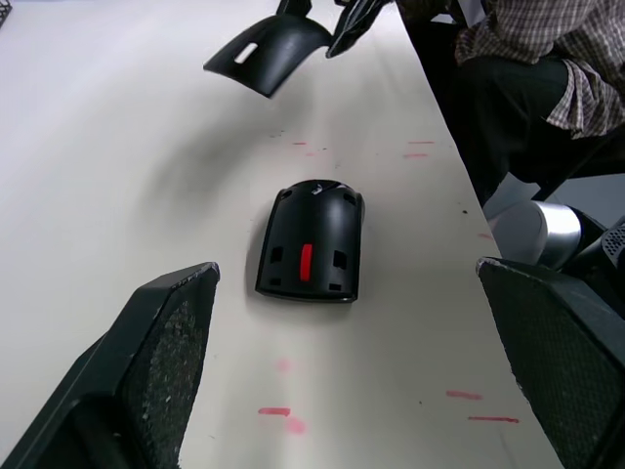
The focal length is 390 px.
So how far away from us is the surface at (354, 238) in this picture? I need it in inches. No need to be exact. Number only. 9
Could you estimate how far the surface at (465, 35) is from the camera? I need it in inches. No need to be exact. Number only. 32
Seen from the camera, which is farther off, the surface at (557, 111) or the surface at (145, 192)? surface at (557, 111)
How far back from the lens is the surface at (597, 241)? I need it in inches. No need to be exact. Number only. 14
Estimate the camera's range to the surface at (224, 193). I need it in inches. No need to be exact. Number only. 12
Estimate the distance between the camera and the surface at (376, 364). I need it in inches. No need to be exact. Number only. 8
How far off is the surface at (376, 364) from the surface at (354, 238)? I need it in inches. No need to be exact. Number only. 3
